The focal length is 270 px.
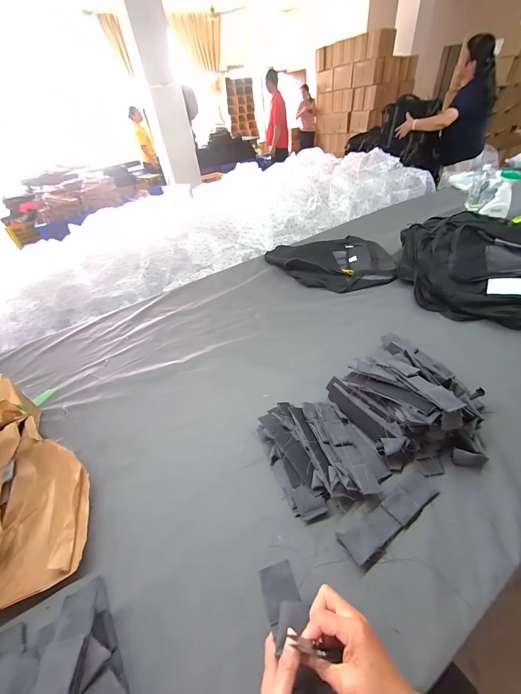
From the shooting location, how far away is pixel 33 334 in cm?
167.2

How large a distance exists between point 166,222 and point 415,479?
77.36 inches

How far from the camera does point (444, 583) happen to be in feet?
1.302

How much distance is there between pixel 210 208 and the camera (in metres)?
1.795

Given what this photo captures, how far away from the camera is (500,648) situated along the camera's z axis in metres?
0.880

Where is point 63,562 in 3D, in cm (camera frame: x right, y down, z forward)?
(-33.4, 36.7, 45.6)

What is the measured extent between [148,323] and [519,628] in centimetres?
164.4

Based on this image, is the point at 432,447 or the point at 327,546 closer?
the point at 327,546

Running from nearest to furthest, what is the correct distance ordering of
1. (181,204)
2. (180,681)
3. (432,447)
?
(180,681), (432,447), (181,204)

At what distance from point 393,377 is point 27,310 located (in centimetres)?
198.0

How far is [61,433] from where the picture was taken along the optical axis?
685 millimetres

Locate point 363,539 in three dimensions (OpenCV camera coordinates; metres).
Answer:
(0.164, 0.308, 0.429)

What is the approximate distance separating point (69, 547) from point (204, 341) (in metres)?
0.579

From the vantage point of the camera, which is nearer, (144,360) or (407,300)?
(144,360)

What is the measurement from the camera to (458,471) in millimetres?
505

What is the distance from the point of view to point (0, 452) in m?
0.539

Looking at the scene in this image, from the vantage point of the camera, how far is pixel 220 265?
146.2 cm

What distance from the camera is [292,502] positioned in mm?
485

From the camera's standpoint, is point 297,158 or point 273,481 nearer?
point 273,481

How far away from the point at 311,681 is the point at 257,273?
1.187 meters

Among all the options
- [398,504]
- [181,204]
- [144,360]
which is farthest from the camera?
[181,204]

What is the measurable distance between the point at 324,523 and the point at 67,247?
2341 mm

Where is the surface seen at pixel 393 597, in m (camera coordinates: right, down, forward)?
(0.195, 0.368, 0.393)
